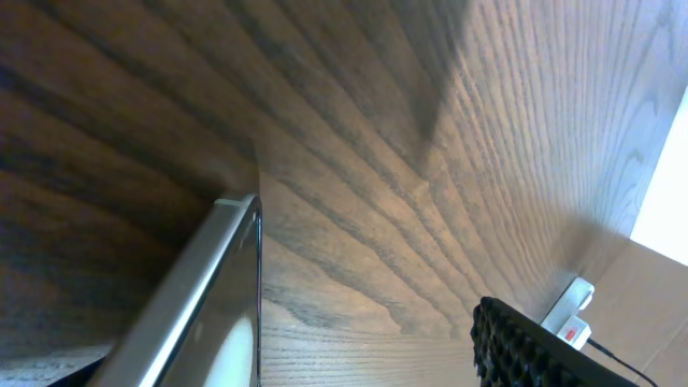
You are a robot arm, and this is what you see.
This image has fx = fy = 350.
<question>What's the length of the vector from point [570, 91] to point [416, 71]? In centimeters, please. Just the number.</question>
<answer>12.6</answer>
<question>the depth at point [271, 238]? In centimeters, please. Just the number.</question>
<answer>9.6</answer>
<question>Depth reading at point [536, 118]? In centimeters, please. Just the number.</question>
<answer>17.0</answer>
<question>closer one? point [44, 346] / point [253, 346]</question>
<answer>point [44, 346]</answer>
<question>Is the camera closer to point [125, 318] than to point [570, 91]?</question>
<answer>Yes.</answer>
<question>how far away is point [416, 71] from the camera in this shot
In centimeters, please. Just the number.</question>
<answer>10.0</answer>
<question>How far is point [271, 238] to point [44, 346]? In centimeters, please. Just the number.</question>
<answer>5.2</answer>
